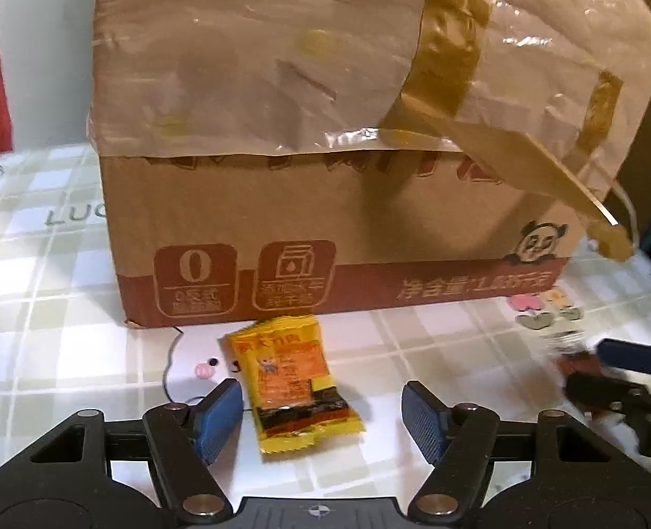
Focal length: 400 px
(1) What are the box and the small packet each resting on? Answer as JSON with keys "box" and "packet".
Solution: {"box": "tablecloth", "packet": "tablecloth"}
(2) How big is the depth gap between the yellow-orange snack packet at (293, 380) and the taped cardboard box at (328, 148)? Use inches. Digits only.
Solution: 1.0
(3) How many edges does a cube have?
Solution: Twelve edges
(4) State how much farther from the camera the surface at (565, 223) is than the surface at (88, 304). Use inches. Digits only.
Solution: 1.6
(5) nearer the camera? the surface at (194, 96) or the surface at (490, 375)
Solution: surface at (194, 96)
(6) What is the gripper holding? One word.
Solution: Nothing
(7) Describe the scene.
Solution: A brown cardboard box with tape on it sits on a pale checked tablecloth with cartoon prints. A small shiny packet lies in front of the box, between the open black jaws of a gripper. Another dark object with a blue pad is partly visible at the right edge.
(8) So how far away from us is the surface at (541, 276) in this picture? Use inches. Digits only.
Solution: 9.9
